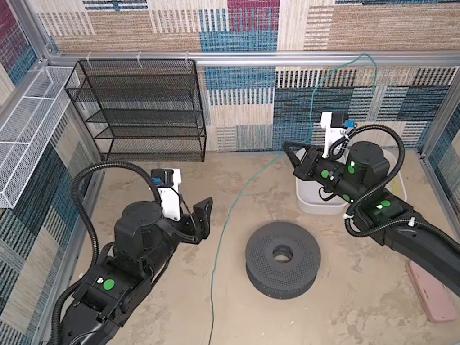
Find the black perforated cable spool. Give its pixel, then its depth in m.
(294, 278), 0.861 m
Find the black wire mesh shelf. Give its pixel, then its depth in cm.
(132, 110), 112.7 cm
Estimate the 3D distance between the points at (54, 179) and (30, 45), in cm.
36.5
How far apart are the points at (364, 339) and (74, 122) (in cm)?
105.7
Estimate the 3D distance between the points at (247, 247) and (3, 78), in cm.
71.8
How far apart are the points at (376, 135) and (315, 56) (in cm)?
41.7
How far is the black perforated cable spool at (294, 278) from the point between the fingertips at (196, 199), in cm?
34.4
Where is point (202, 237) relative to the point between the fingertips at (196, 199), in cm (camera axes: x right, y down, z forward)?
2.3, 6.8, -7.3
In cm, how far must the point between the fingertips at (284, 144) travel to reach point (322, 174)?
12.3
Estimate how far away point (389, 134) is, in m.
0.644
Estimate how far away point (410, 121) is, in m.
1.199
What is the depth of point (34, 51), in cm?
92.0
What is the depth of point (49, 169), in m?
0.977
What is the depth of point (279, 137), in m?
1.239
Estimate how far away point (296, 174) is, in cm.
67.7
